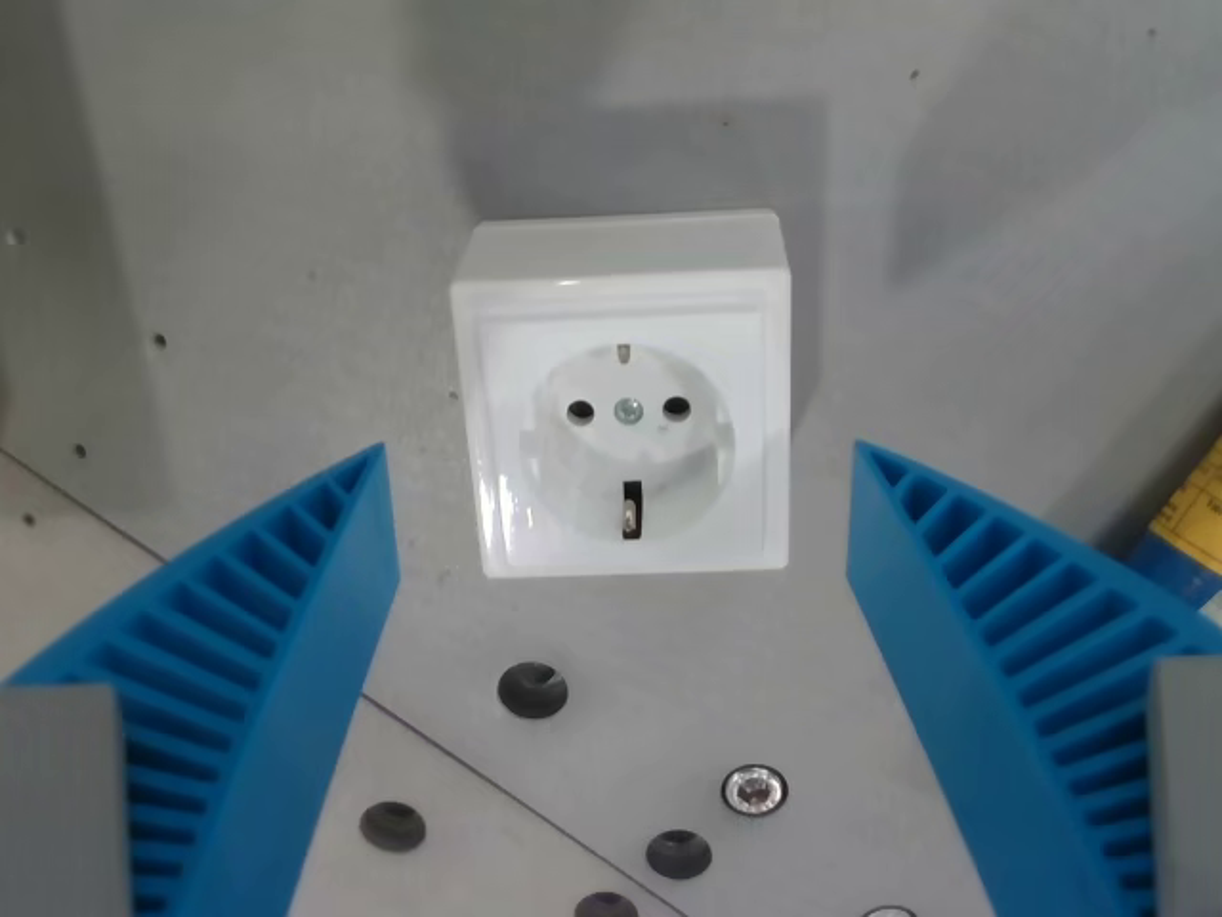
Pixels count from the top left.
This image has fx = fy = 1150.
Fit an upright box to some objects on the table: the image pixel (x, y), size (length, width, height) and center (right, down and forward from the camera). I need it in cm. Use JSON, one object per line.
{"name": "white power socket", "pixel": [625, 381], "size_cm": [6.1, 6.0, 5.0], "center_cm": [0.4, -1.5, 23.5]}

